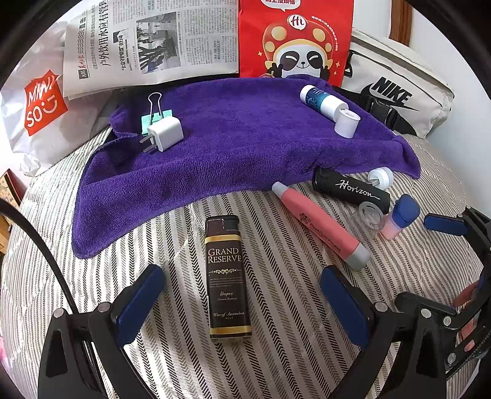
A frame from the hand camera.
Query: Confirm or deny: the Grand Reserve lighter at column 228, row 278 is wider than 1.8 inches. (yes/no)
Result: no
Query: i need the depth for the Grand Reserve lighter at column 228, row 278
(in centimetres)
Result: 10.1 centimetres from the camera.
